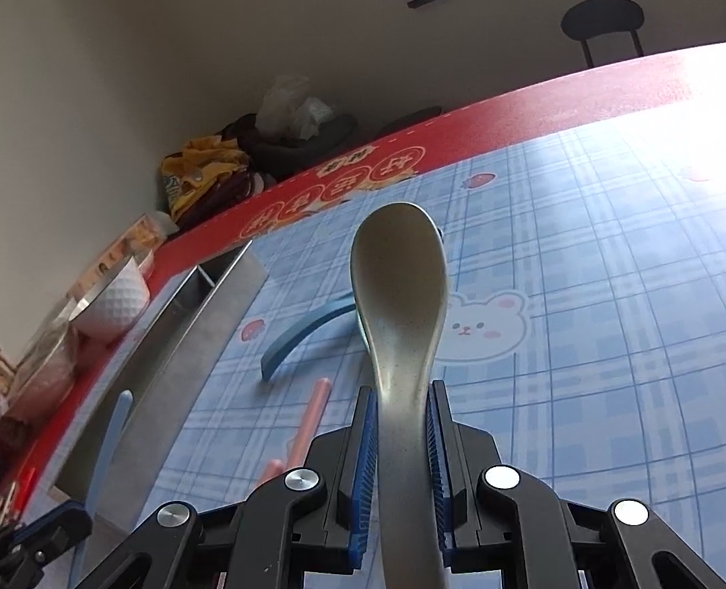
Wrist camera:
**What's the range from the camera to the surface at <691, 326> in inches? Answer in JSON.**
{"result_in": 5.3}

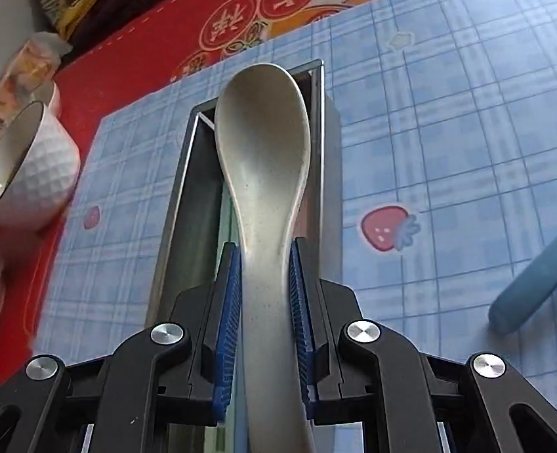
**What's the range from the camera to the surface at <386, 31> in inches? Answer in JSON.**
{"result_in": 9.7}

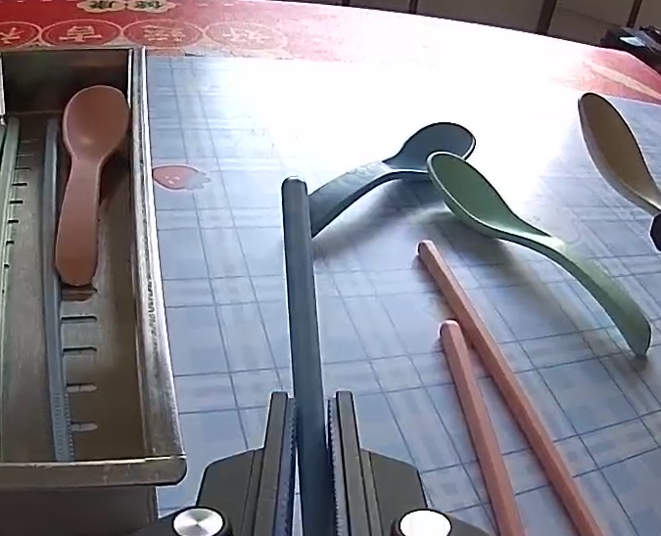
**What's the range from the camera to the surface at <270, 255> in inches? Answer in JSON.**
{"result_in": 10.1}

